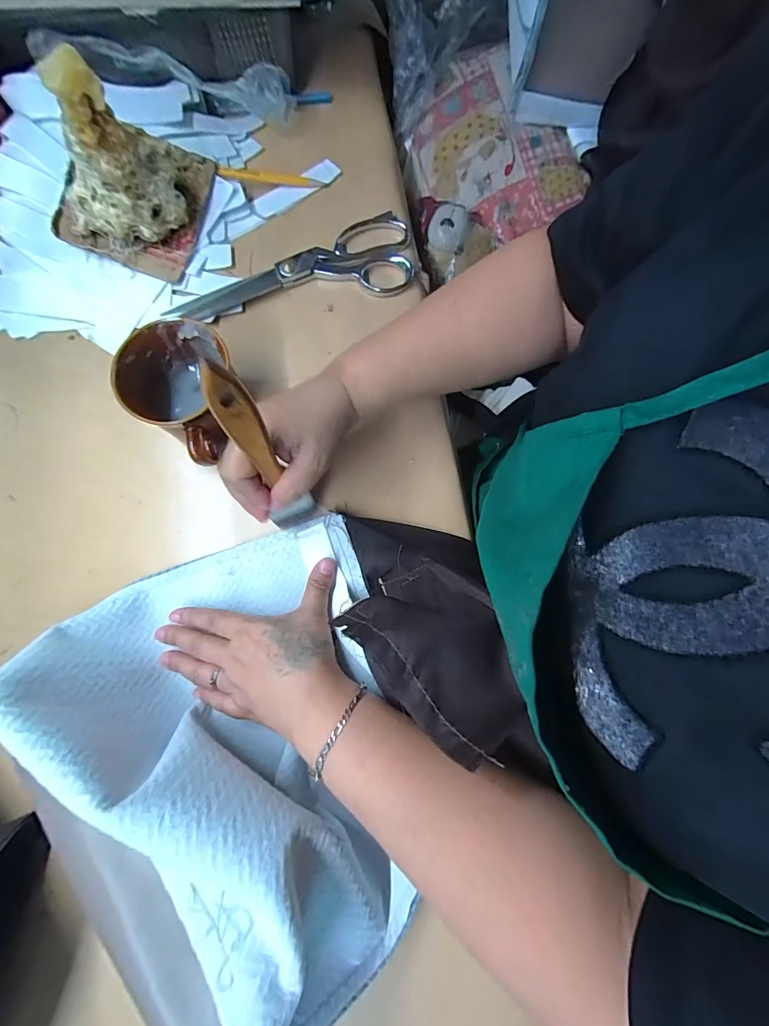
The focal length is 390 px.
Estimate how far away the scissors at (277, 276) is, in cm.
37.4
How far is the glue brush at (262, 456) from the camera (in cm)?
25.4
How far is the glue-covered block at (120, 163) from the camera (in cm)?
32.8
